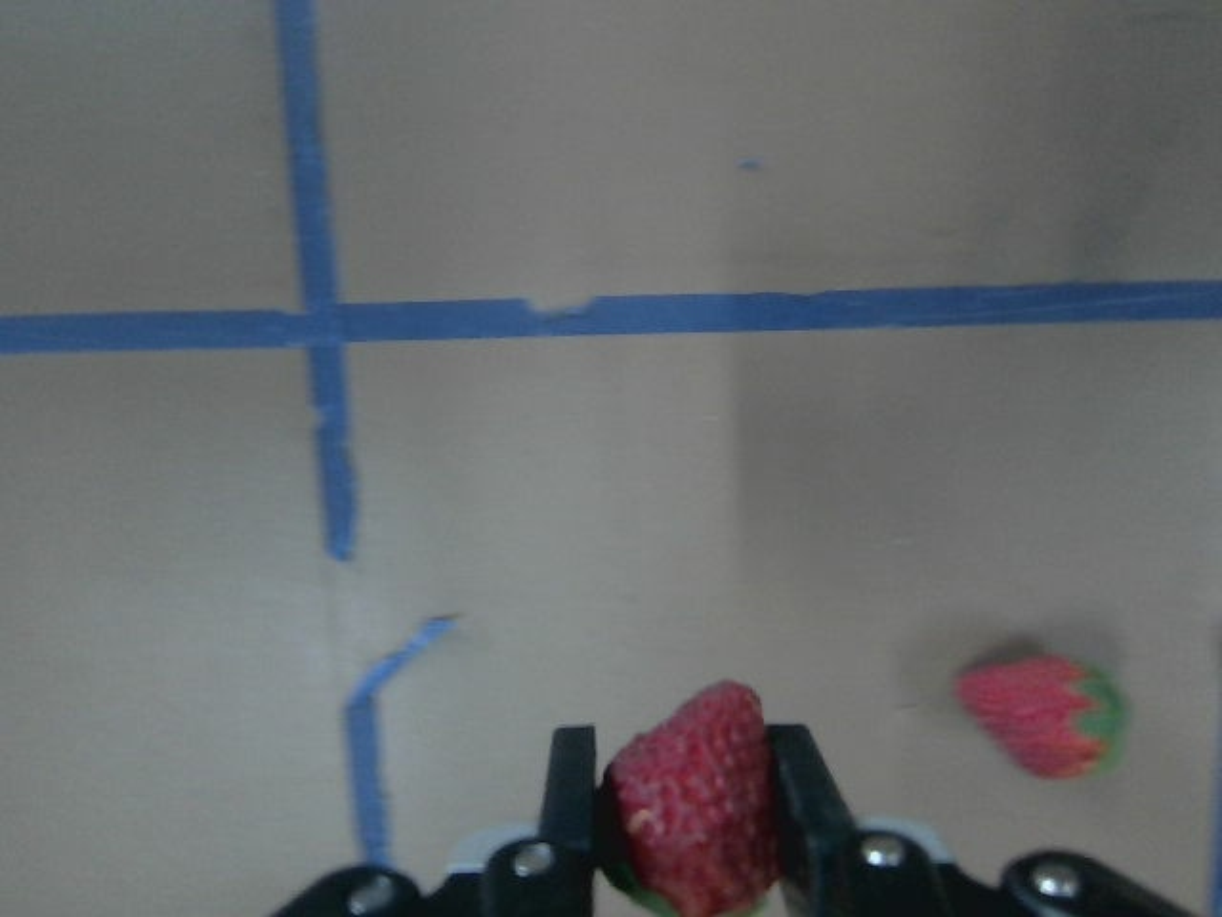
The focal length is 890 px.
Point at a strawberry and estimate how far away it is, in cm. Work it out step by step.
Pixel: (690, 784)
Edge pixels: (609, 805), (771, 795)
Apparent size = √((771 - 609)² + (805 - 795)²) = 162 px
True size ≈ 2.5 cm
Distance from the camera = focal length × true size / apparent size = 890 × 2.5 / 162 = 13.7 cm
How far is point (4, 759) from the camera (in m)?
0.251
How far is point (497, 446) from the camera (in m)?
0.234
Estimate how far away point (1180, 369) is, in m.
0.227
